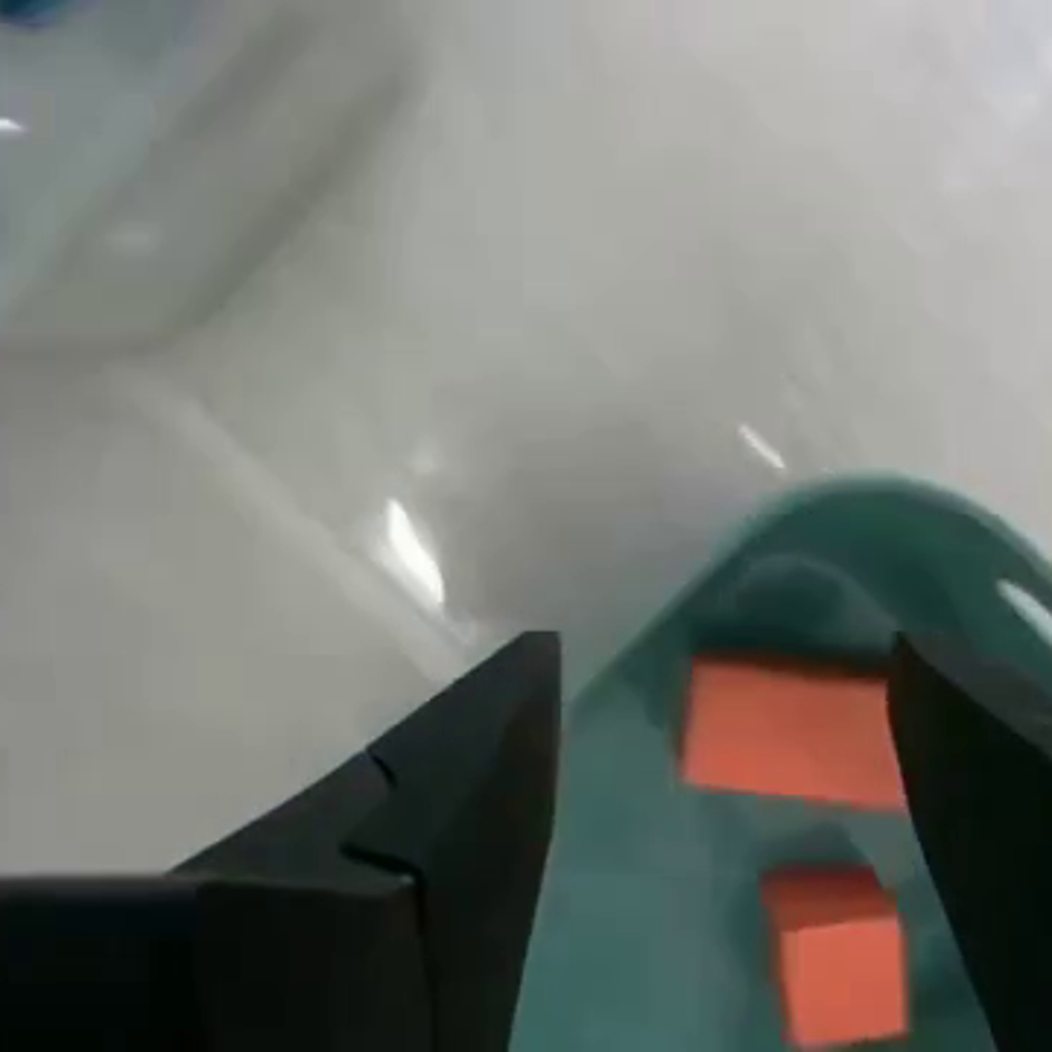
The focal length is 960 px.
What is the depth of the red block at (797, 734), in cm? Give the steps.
True size ~ 2.9 cm
Endpoints: (791, 797), (805, 669)
Apparent size = sqrt((805 - 791)**2 + (797 - 669)**2) = 129 px
Depth = focal length * true size / apparent size = 960 * 2.9 / 129 = 21.6 cm
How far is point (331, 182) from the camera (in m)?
0.24
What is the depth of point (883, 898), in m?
0.22
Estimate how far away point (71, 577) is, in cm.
24.0
